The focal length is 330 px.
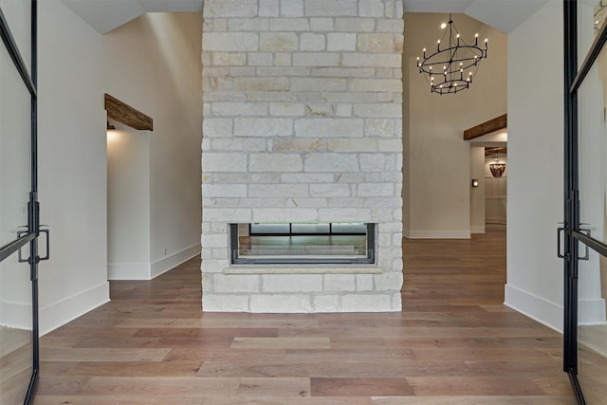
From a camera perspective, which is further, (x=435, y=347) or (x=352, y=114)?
(x=352, y=114)

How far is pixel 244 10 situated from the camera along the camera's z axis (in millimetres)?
3018

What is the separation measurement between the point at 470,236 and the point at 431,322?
7.17m

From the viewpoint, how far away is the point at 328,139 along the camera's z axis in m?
3.04

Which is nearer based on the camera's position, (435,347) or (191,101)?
(435,347)

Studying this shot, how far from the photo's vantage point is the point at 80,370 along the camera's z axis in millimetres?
2064

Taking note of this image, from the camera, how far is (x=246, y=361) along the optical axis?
216 cm

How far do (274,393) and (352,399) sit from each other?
1.39ft

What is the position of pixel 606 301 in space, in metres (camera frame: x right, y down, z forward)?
(1.44, 0.47, 1.56)

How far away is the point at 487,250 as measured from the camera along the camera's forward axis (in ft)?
21.9

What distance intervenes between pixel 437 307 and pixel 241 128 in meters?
2.54

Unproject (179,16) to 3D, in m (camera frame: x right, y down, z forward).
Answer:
(-1.99, -2.99, 5.29)

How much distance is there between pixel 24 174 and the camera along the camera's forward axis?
182 cm

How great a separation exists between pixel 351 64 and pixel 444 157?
6791mm

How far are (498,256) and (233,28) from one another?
578 cm

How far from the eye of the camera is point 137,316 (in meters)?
2.99

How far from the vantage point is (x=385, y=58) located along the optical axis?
3033 mm

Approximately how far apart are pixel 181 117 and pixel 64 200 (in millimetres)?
2943

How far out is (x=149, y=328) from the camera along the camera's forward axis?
2703 mm

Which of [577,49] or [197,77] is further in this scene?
[197,77]

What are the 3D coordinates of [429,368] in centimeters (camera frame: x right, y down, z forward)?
(79, 104, 206)

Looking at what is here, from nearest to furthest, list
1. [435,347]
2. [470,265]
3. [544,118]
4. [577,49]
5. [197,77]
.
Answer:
[577,49] < [435,347] < [544,118] < [470,265] < [197,77]

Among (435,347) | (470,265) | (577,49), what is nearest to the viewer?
(577,49)
